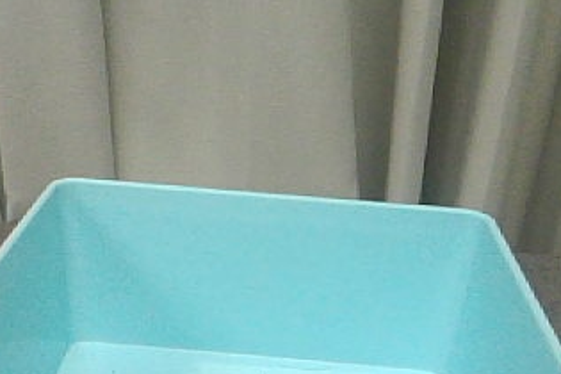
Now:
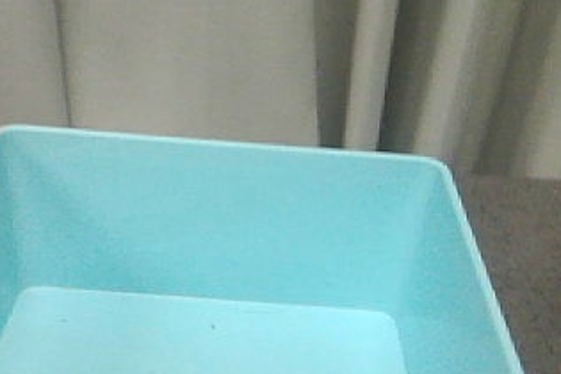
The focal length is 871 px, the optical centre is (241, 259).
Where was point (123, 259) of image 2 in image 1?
[173, 313]
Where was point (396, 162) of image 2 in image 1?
[441, 214]
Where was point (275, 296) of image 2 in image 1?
[322, 354]
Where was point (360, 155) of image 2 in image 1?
[405, 208]
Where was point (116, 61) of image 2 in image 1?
[166, 138]
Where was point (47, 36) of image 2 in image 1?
[101, 113]
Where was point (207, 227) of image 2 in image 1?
[256, 281]
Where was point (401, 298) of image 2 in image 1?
[450, 355]
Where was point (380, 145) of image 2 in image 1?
hidden
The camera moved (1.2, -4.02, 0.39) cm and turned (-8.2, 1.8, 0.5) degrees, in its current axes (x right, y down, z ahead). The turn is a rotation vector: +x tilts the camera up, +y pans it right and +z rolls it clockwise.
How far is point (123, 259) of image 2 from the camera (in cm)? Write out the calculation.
Same point in image 1: (173, 313)
Lens distortion: small
Corrected for the turn = (173, 313) rotated by (8.2, -1.8, -0.5) degrees = (145, 189)
Shift in y = 189 - 259 = -70 px
Pixels from centre = 189 - 259 = -70 px
Depth = (focal length × move down - pixels from centre × move ahead) / shift = (871 × (-4.02) - (-70) × 0.39) / (-70) = (-3501.42 - (-27.3)) / (-70) = -3474.12 / (-70) = 49.6 cm
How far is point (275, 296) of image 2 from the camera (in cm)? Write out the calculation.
Same point in image 1: (322, 354)
Lens distortion: small
Corrected for the turn = (322, 354) rotated by (8.2, -1.8, -0.5) degrees = (294, 228)
Shift in y = 228 - 296 = -68 px
Pixels from centre = 228 - 259 = -31 px
Depth = (focal length × move down - pixels from centre × move ahead) / shift = (871 × (-4.02) - (-31) × 0.39) / (-68) = (-3501.42 - (-12.09)) / (-68) = -3489.33 / (-68) = 51.3 cm
